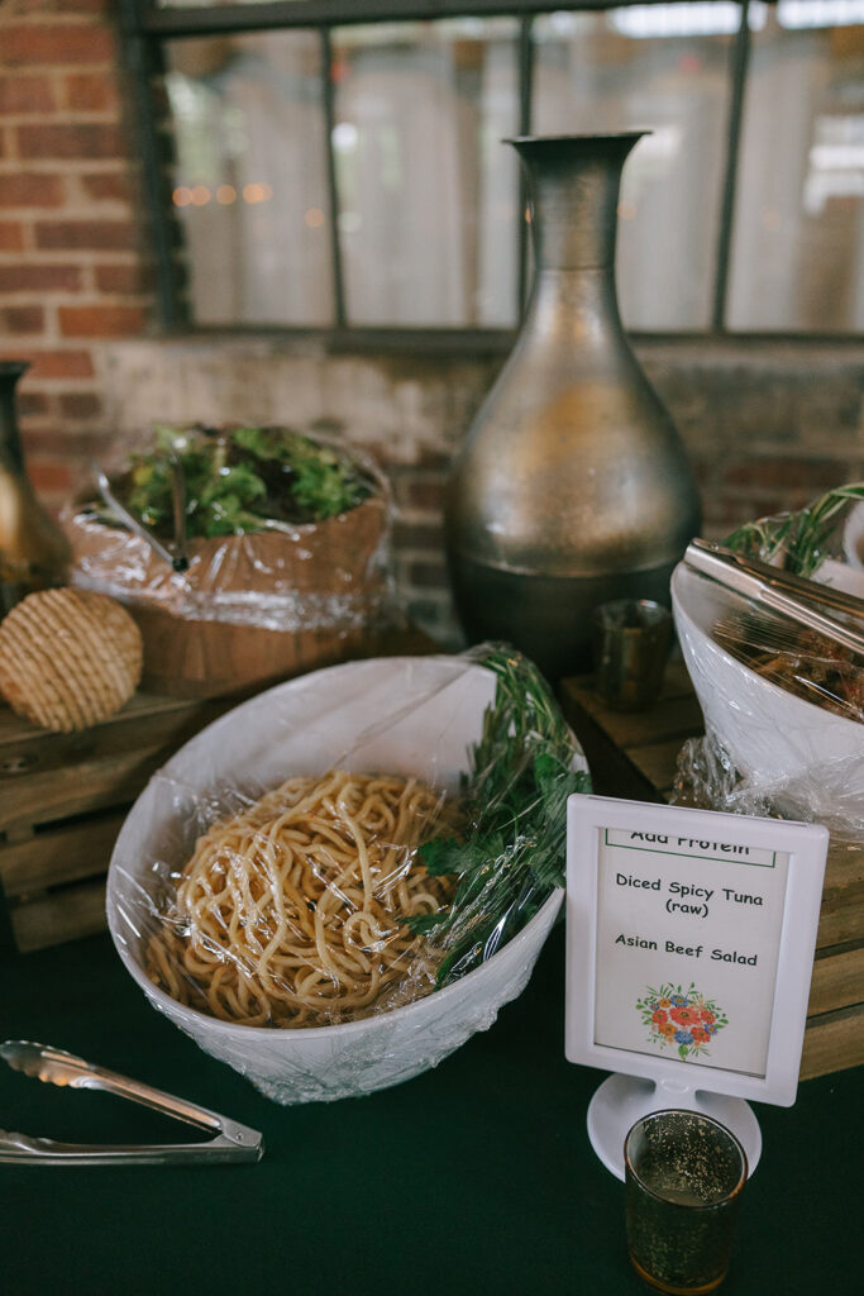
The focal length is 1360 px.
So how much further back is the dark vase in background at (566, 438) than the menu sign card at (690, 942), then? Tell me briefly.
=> Approximately 26.8 centimeters.
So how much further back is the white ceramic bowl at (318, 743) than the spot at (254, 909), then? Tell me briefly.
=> Approximately 18.3 centimeters.
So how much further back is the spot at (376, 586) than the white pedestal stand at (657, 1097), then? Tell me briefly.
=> Approximately 28.7 centimeters.
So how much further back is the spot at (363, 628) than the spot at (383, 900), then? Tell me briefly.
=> Approximately 25.0 centimeters.
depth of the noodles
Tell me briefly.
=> I'd say 86.5 centimeters.
